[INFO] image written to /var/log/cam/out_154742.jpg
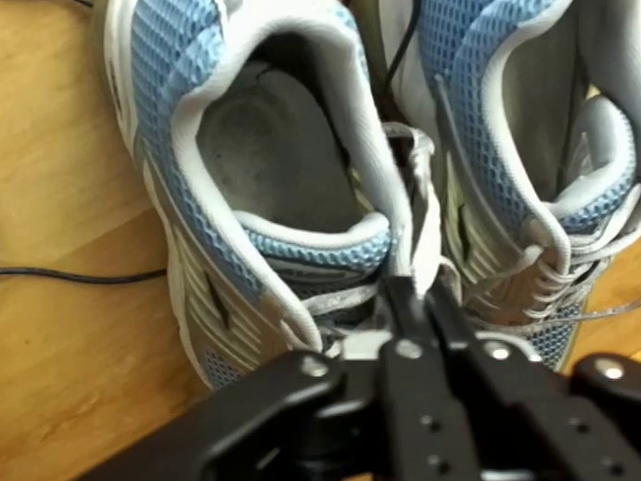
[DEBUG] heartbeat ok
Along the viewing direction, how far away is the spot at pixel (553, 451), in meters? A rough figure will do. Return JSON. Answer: {"answer_m": 0.09}
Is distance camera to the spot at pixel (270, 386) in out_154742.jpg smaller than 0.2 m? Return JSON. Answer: {"answer": true}
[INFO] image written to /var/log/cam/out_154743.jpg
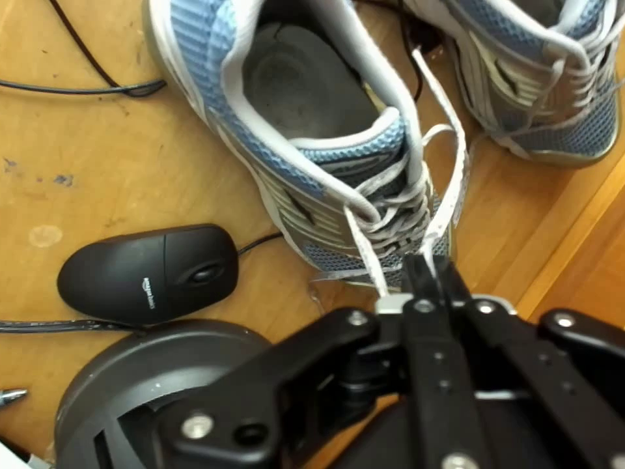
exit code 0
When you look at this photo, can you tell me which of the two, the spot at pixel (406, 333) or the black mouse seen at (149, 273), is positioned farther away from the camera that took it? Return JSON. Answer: {"answer": "black mouse seen at (149, 273)"}
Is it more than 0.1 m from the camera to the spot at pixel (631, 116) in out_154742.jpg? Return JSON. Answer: {"answer": true}
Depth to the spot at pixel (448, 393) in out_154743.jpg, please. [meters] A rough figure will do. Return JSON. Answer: {"answer_m": 0.09}
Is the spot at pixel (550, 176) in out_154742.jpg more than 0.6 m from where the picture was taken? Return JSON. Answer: {"answer": false}
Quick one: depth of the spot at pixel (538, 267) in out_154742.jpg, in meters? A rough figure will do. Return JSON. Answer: {"answer_m": 0.27}
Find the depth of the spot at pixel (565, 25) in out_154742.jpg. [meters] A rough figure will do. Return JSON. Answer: {"answer_m": 0.28}
